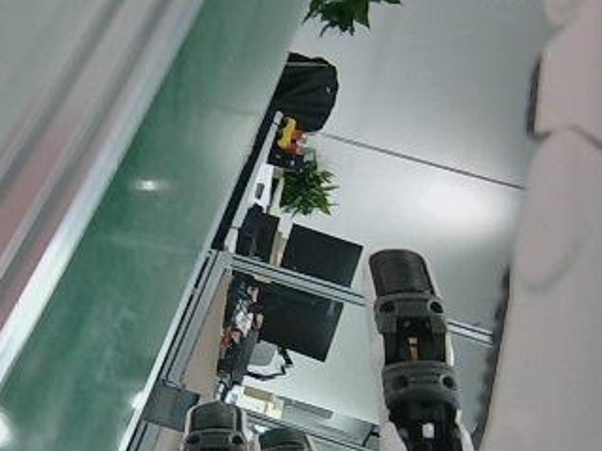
Please tell me the depth of the surface at (599,384) as seen from the camera. Measure in metres. Digits only.
0.074
depth of the surface at (597,10)
Measure in metres. Digits only.
0.088
Out of the surface at (78,76) and the surface at (433,367), which one is the farther away?
surface at (78,76)
Could you check which is nearer to the camera, the surface at (50,199) or the surface at (402,255)?
surface at (402,255)
Please determine how far apart the surface at (433,367) and the surface at (78,76) are. Measure in metres. Digits only.
0.261
how about the surface at (380,287), is it farther than 0.4 metres from the camera
no
How far are the surface at (597,10) and the surface at (402,255) from each other? Measure in metres. Digits only.
0.133
